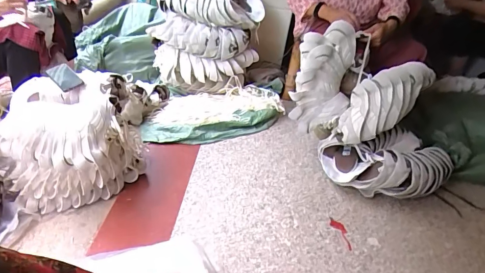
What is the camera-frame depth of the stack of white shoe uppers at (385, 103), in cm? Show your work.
Opposite edges: (343, 143), (424, 63)
Real size parallel to the image plane ≈ 41.1 cm
Size in pixels = √((424 - 343)² + (143 - 63)²) = 114 px
Focal length ≈ 350 px
Distance from the camera = focal length × real size / size in pixels = 350 × 41.1 / 114 = 126.2 cm
